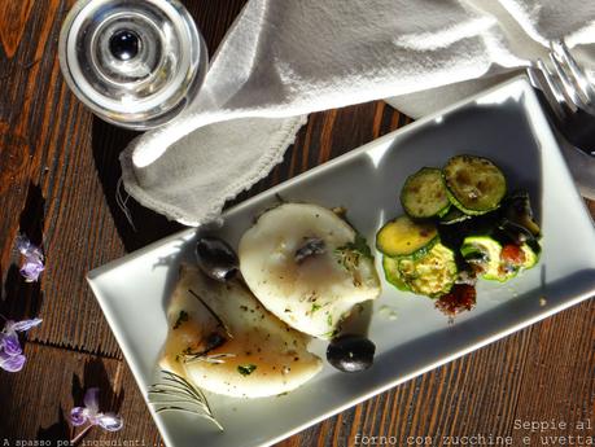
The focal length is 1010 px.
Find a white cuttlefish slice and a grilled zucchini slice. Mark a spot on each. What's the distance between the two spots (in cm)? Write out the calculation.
White cuttlefish slice: at (232, 341), depth ≈ 47.2 cm
Grilled zucchini slice: at (473, 184), depth ≈ 47.0 cm
Offset in the image plane ≈ 13.5 cm
Depth offset = 47.2 - 47.0 = 0.2 cm
Total distance = √(offset in the image plane² + depth offset²) = √(13.5² + 0.2²) = 13.5 cm
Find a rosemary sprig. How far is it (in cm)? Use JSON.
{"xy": [180, 398], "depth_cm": 48.6}
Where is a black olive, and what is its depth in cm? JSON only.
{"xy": [350, 353], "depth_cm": 47.2}
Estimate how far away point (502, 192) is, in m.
0.470
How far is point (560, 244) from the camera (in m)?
0.485
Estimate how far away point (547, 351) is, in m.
0.508
